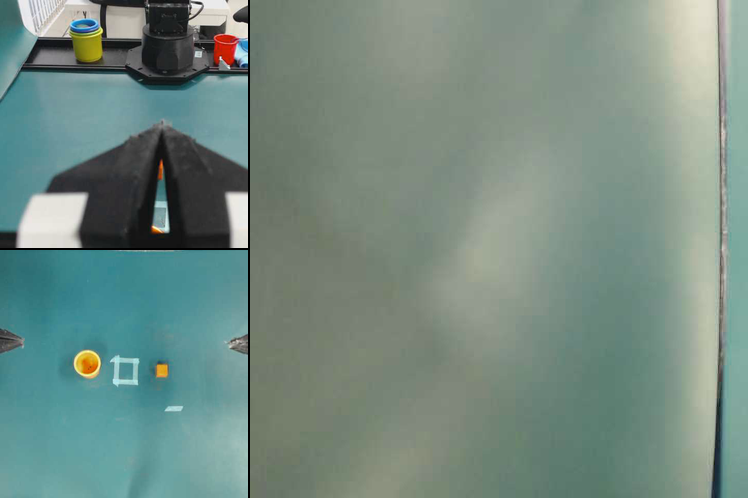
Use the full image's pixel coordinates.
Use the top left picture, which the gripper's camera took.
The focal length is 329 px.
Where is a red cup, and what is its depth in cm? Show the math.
Pixel: (226, 47)
Edges: (214, 50), (235, 50)
Size in the image = 235 - 214 = 21 px
Real size ≈ 5.0 cm
Distance from the camera = focal length · real size / size in the image = 329 · 5.0 / 21 = 78.3 cm
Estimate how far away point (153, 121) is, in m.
0.61
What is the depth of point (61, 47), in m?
0.90
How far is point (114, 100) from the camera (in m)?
0.67
